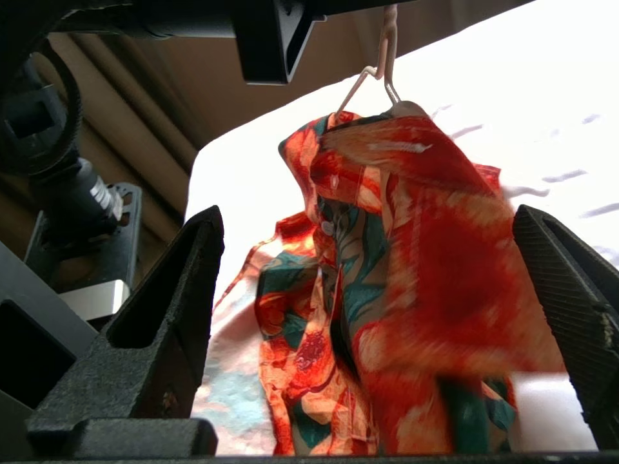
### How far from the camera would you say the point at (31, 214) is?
The point at (31, 214) has a depth from the camera of 4.8 ft.

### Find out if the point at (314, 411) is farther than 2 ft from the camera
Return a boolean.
False

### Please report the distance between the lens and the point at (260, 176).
Seen from the camera, the point at (260, 176) lies at a depth of 2.1 ft.

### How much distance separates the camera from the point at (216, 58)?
The depth of the point at (216, 58) is 4.6 ft.

